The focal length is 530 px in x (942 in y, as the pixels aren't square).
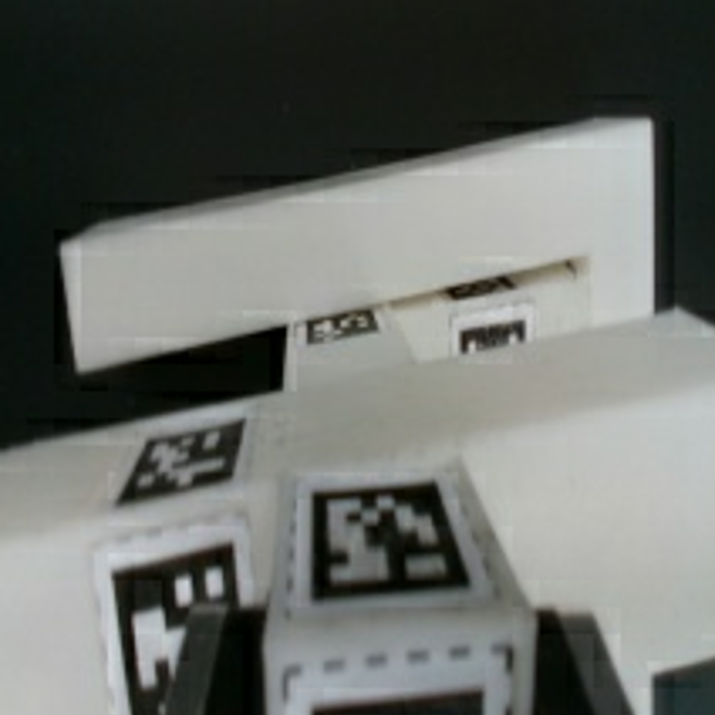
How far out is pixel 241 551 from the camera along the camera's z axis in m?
0.09

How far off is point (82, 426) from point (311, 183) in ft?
0.31

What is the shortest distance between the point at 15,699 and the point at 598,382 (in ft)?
0.35

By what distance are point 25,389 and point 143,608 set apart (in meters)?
0.12

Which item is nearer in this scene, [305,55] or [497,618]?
[497,618]

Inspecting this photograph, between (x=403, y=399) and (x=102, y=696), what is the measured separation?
61 millimetres

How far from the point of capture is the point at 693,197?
190 millimetres

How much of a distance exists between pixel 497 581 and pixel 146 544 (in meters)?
0.06

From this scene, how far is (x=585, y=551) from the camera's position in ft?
0.32

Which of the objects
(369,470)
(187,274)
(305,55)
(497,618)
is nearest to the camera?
(497,618)

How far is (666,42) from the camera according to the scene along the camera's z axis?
0.18 m

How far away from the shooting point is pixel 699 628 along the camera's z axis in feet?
0.33

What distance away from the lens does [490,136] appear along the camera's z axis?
0.18 metres

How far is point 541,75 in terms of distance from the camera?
18.0 centimetres

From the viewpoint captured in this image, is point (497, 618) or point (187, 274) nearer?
point (497, 618)

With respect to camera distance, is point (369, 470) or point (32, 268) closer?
point (369, 470)

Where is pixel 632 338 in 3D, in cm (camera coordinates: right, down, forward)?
(5.9, -0.2, 11.5)

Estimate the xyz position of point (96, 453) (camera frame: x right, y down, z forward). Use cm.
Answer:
(-5.2, 1.1, 10.7)

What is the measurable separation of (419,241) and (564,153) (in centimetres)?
4.4

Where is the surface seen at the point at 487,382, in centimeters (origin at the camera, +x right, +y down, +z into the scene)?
(2.6, 0.3, 10.6)

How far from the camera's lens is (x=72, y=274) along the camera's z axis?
5.92 inches

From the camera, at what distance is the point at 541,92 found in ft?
0.59

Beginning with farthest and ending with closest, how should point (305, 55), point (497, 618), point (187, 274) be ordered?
point (305, 55) → point (187, 274) → point (497, 618)
